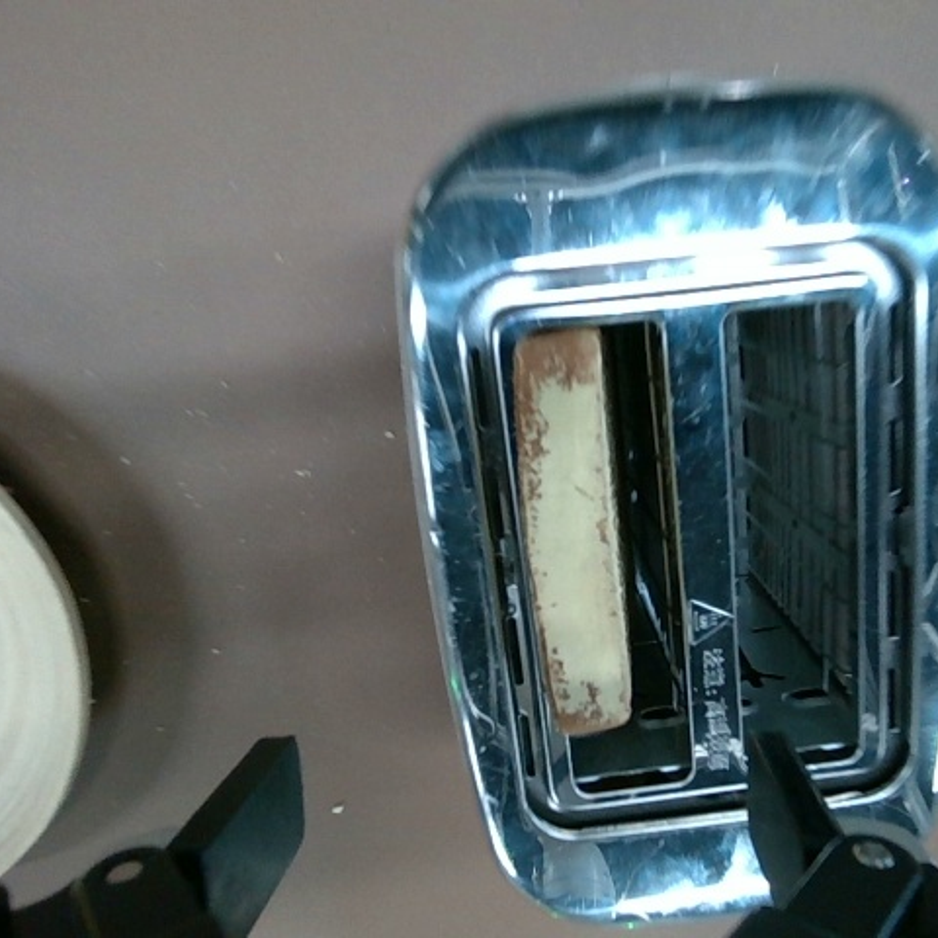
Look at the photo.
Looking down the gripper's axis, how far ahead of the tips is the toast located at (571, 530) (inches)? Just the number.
1.9
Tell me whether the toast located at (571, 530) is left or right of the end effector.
right
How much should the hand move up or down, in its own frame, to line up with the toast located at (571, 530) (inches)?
up: 1.5
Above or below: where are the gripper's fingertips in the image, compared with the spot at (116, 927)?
above
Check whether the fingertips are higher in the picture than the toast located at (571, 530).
no
